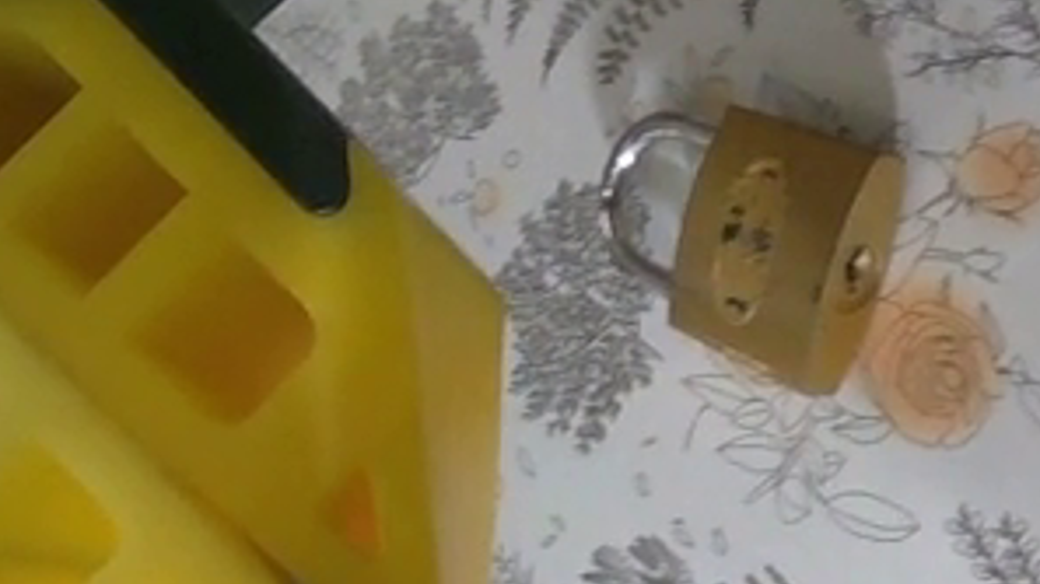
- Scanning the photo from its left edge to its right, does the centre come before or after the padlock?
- Before.
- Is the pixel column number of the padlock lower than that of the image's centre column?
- No.
